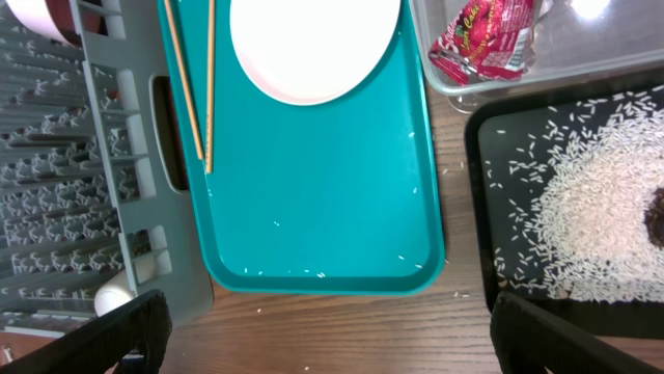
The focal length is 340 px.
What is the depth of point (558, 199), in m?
0.278
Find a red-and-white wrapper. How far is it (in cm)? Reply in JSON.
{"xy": [482, 50], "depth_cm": 21.3}
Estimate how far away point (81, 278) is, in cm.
52.4
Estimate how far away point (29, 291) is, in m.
0.573
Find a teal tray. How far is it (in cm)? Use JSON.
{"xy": [316, 206], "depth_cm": 37.5}
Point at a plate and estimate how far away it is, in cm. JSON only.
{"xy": [309, 45], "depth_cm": 34.9}
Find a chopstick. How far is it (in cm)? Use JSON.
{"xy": [197, 134], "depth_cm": 42.4}
